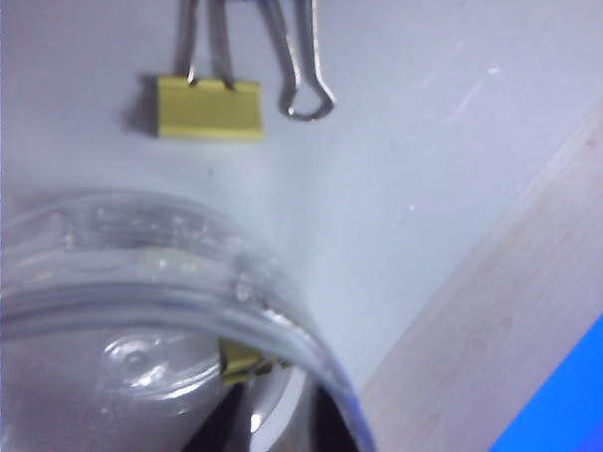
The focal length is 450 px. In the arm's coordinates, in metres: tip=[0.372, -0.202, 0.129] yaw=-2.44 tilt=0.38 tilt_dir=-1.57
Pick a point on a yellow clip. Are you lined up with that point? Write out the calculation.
Yellow clip: at (241, 358)
Where the gripper would land: (259, 307)
Gap right in the image ≈ -0.006 m
Gap up in the image ≈ -0.015 m
Image right, in the arm's axes = (cos(yaw), sin(yaw)) = (cos(-2.44), sin(-2.44)) = (-0.764, -0.645)
Image up, in the arm's axes = (-sin(yaw), cos(yaw)) = (0.645, -0.764)
Move = gap right × image right + gap up × image up = -0.006 × (-0.764, -0.645) + (-0.015) × (0.645, -0.764) = (-0.005, 0.015) m
New position = tip + move = (0.372, -0.202) + (-0.005, 0.015) = (0.367, -0.187) m
Length of the move = √((-0.005)² + 0.015²) = 0.016 m
Lined up (within 0.02 m)? 0.016 < 0.02, so yes
